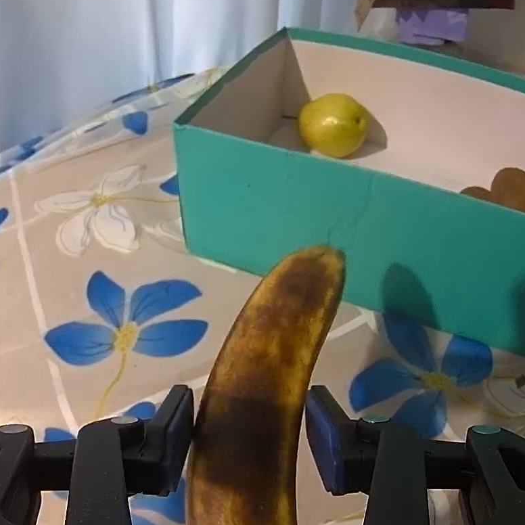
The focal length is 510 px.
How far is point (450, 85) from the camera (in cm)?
40.7
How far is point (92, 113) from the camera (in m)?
0.53
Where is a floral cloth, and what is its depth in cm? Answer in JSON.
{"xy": [40, 289], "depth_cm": 36.1}
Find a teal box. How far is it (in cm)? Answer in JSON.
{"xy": [446, 259], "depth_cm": 28.5}
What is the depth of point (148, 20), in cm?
54.8
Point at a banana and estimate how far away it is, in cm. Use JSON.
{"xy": [243, 461], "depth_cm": 12.3}
